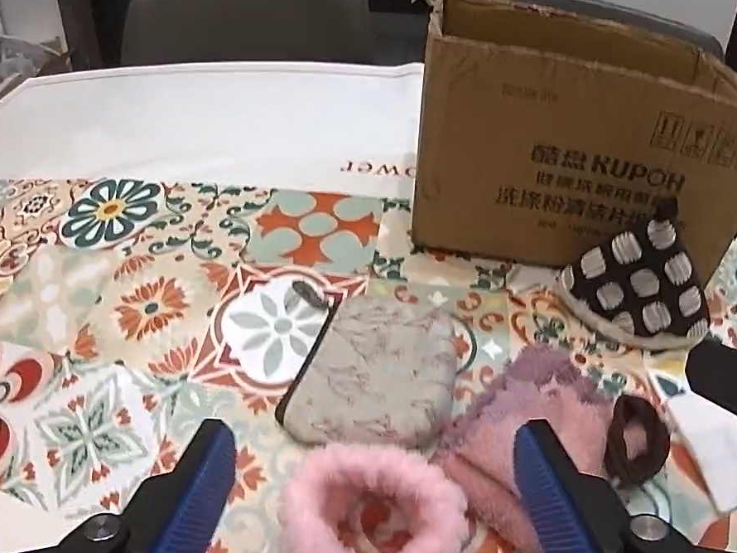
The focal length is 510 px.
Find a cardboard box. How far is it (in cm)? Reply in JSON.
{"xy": [561, 123], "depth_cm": 26.4}
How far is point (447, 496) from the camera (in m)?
0.184
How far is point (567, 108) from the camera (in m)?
0.256
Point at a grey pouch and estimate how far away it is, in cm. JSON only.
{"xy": [378, 375], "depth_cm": 26.1}
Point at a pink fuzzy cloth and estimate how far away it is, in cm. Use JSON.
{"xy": [543, 382], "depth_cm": 26.8}
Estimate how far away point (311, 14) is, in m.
0.612
